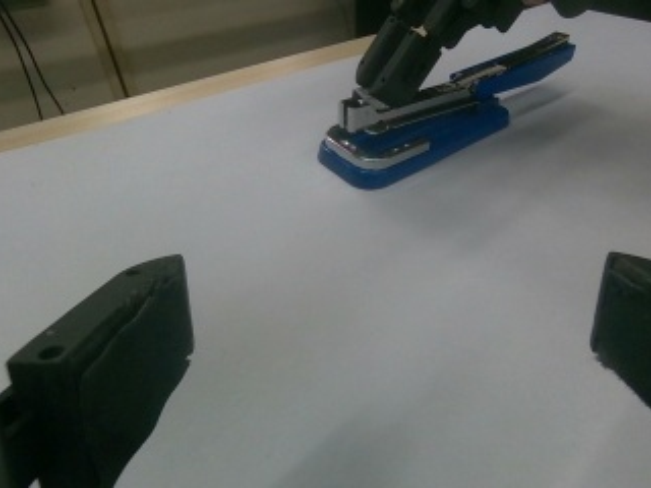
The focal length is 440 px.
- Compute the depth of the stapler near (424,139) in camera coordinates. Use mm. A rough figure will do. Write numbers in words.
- two hundred sixty millimetres
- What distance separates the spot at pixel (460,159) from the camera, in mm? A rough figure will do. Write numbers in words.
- two hundred seventy-one millimetres
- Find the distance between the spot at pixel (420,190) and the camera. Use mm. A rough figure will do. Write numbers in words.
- two hundred forty-nine millimetres
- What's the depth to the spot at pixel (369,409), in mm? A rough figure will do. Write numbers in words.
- one hundred fifty-two millimetres
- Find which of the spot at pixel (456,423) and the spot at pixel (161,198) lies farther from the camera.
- the spot at pixel (161,198)
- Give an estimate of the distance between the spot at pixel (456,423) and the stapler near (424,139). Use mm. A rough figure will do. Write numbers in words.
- one hundred sixty-eight millimetres
